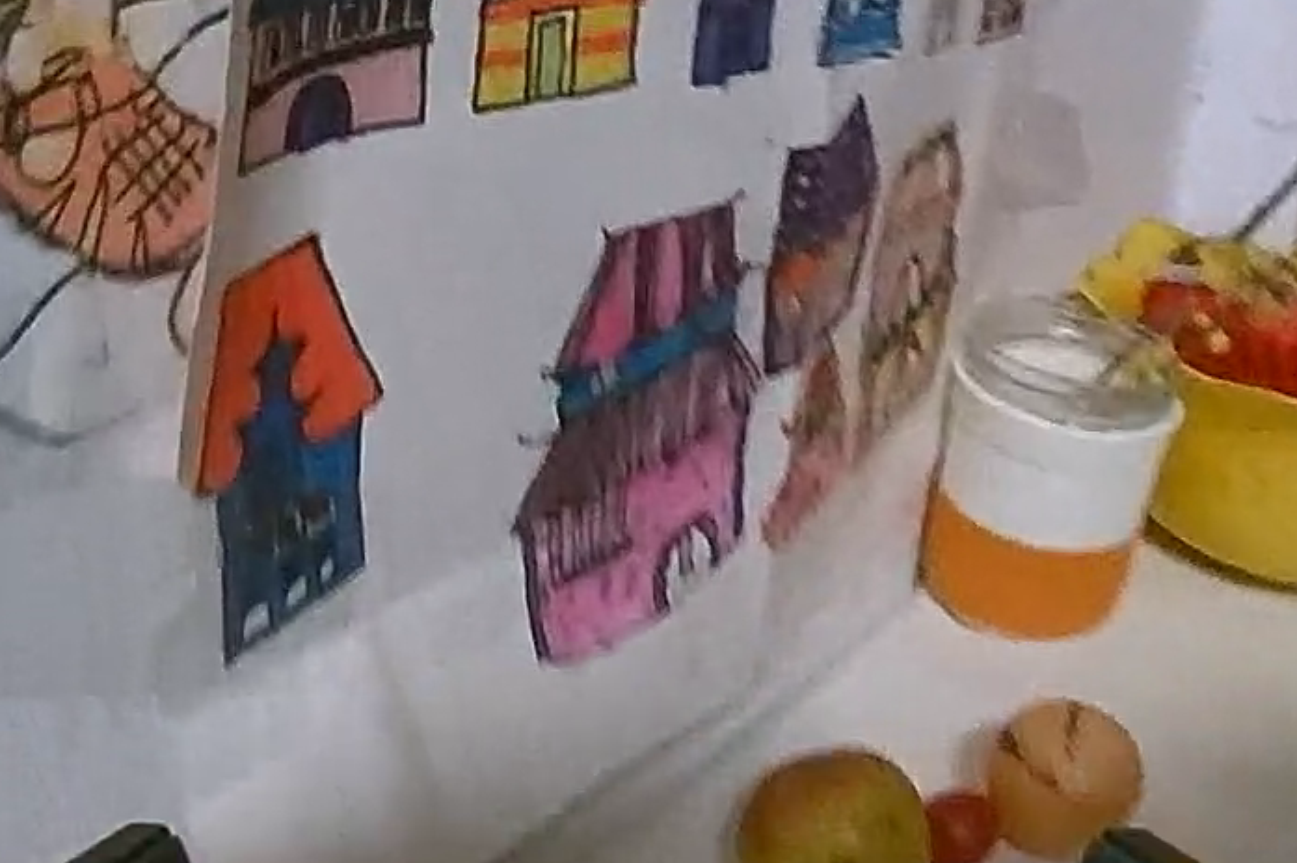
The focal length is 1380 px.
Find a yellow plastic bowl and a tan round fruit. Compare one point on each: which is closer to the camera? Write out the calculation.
Yellow plastic bowl: pixel (1279, 493), depth ≈ 48.9 cm
Tan round fruit: pixel (1063, 778), depth ≈ 37.6 cm
Depths: 37.6 < 48.9
Closer to the camera: tan round fruit
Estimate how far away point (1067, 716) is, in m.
0.387
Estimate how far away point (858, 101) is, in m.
0.348
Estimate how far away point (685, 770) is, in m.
0.416
